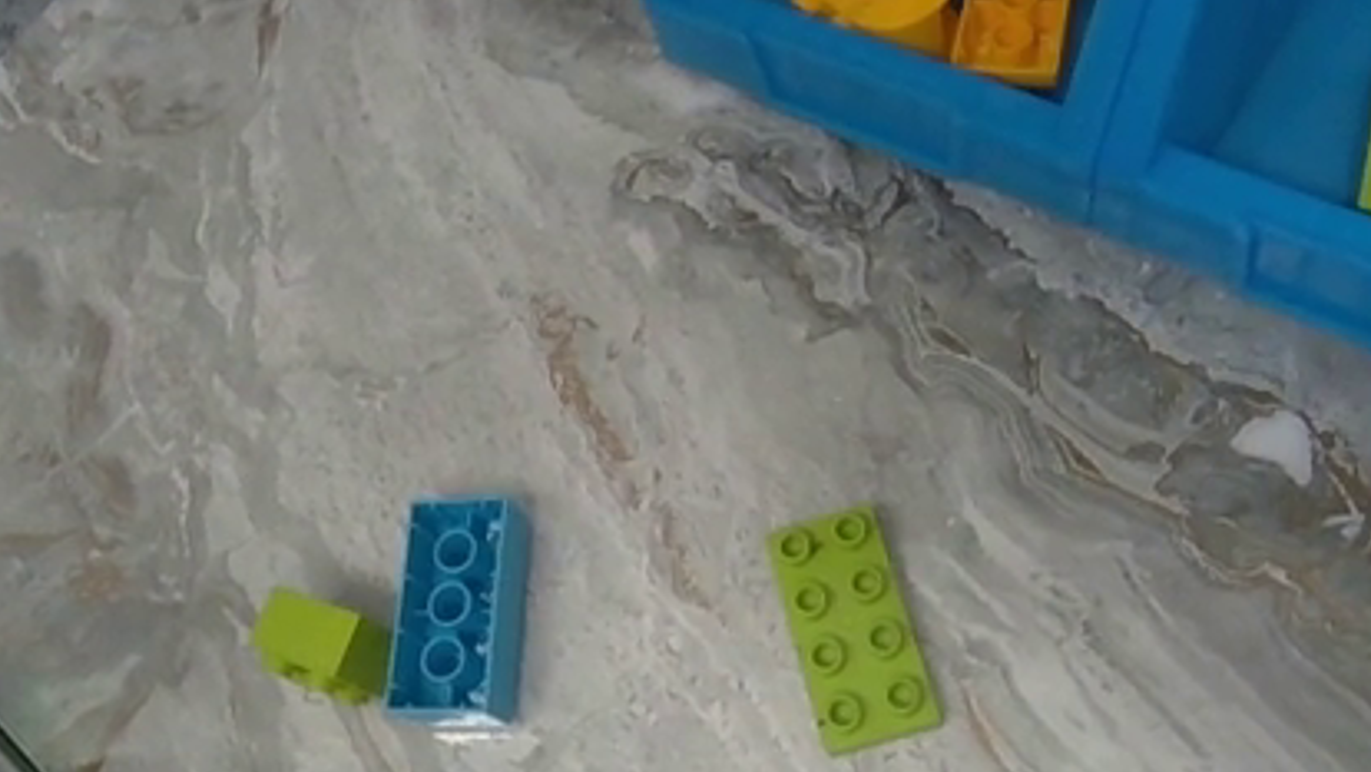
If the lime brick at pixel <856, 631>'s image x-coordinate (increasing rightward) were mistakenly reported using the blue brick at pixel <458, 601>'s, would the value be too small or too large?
too small
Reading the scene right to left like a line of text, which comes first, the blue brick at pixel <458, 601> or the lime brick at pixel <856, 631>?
the lime brick
